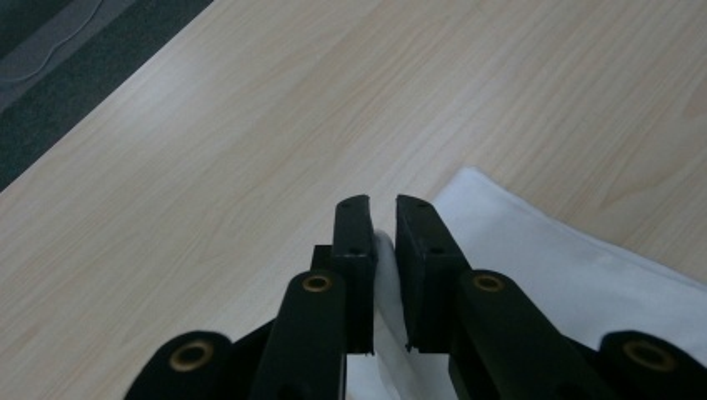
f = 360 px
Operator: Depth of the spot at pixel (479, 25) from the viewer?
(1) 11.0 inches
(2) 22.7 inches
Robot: 1
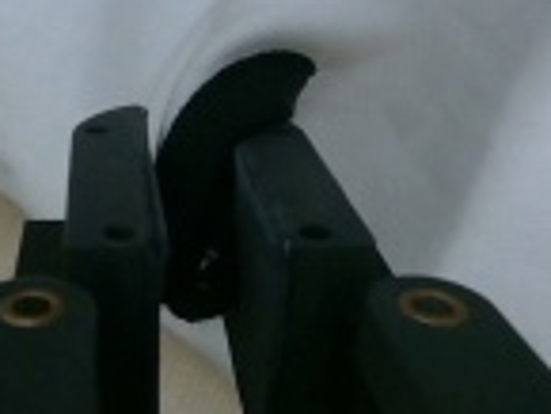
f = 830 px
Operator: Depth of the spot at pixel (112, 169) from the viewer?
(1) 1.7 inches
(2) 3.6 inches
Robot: 2
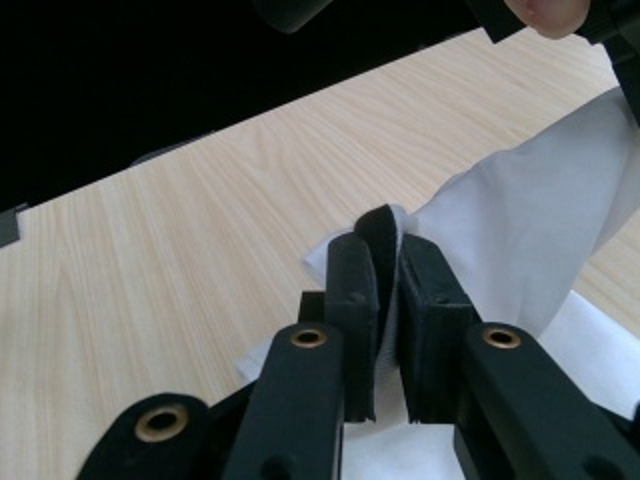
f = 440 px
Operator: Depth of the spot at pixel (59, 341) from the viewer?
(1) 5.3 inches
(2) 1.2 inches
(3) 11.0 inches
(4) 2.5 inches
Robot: 3
